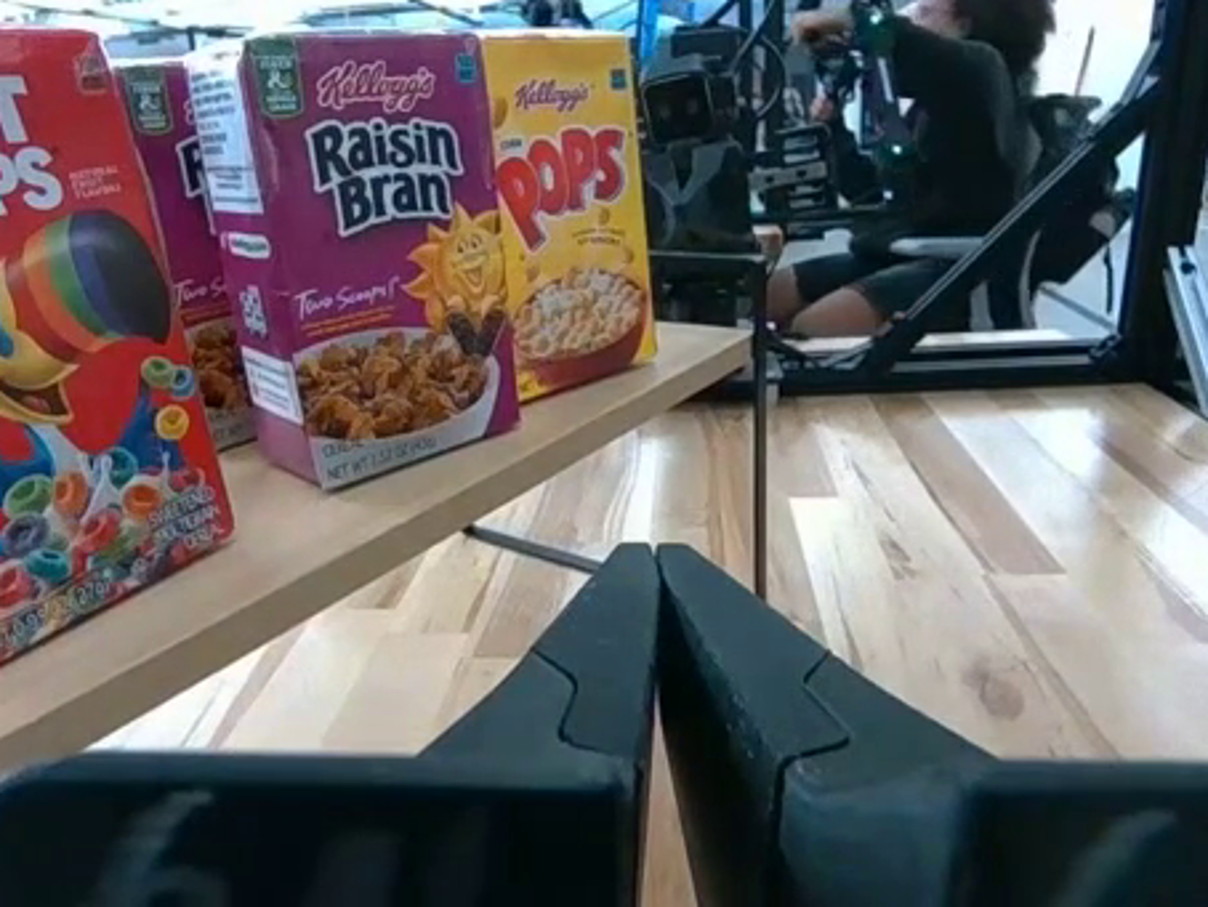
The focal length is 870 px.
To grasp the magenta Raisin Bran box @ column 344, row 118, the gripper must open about eight centimetres.
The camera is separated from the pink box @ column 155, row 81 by twenty-five centimetres.
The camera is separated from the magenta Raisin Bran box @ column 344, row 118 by twenty-three centimetres.
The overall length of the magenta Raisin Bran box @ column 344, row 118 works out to twelve centimetres.
